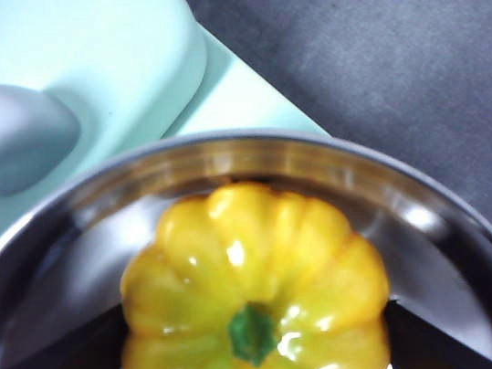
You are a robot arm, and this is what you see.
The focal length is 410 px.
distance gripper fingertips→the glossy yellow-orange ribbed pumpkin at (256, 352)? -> 0.032 metres
